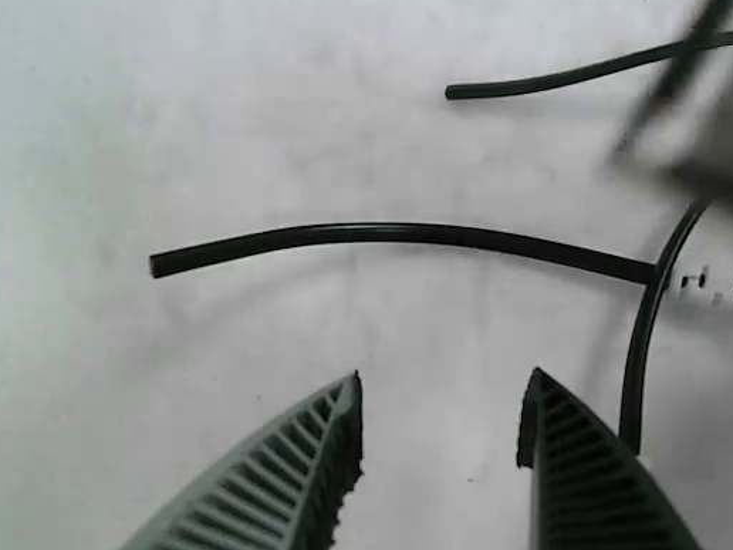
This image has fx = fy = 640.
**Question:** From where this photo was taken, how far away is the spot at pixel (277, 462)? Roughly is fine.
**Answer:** Its depth is about 0.10 m.

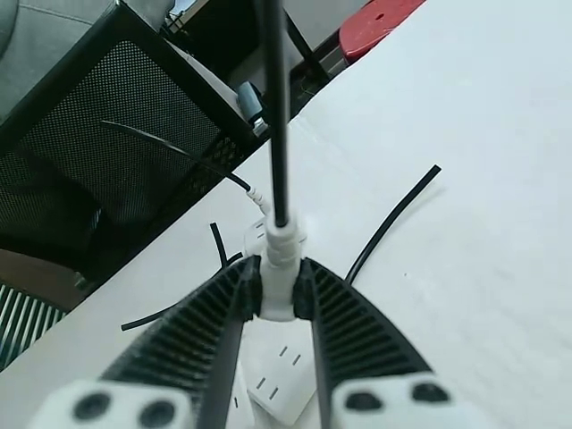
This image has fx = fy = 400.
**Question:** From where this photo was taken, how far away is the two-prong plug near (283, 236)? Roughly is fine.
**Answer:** Its depth is about 0.12 m.

